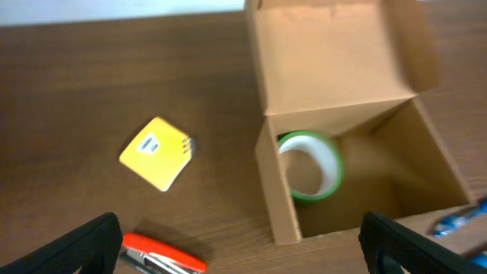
which way from the red stapler is the gripper in the image, left or right?
Answer: Right
which way to slide the tape roll so it lines up with the gripper, left or right in the photo?
Answer: Left
Look at the cardboard box at pixel (345, 60): is the yellow pack to its left or its right in the photo?
Answer: Left
